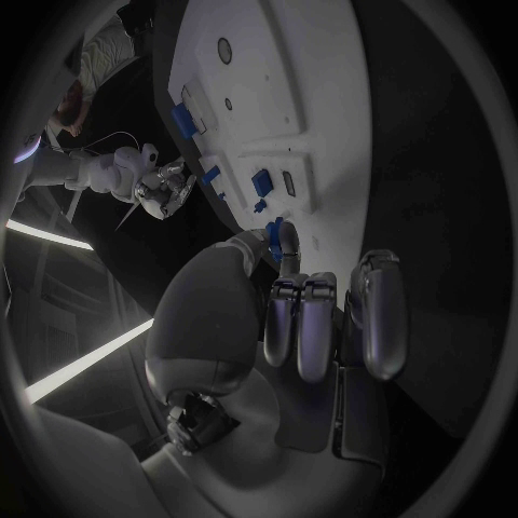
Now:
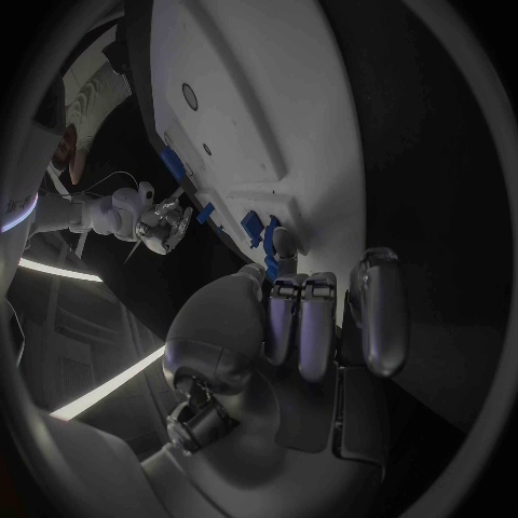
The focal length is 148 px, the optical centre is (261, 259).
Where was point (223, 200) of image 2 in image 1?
[231, 163]
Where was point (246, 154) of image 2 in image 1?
[271, 108]
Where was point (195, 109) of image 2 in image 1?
[227, 63]
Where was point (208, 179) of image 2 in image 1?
[218, 141]
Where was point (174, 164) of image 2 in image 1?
[184, 123]
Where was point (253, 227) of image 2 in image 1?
[263, 183]
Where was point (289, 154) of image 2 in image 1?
[312, 113]
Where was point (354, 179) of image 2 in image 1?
[366, 138]
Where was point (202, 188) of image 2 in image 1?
[209, 151]
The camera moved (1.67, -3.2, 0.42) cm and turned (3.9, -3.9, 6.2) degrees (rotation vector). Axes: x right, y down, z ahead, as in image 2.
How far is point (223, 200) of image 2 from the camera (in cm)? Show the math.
Match in image 1: (231, 163)
Lens distortion: too large to triangulate
Depth by eye ≈ 25.5 cm
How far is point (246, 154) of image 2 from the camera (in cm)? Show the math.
Match in image 1: (271, 108)
Lens distortion: too large to triangulate
Depth by eye ≈ 10.3 cm
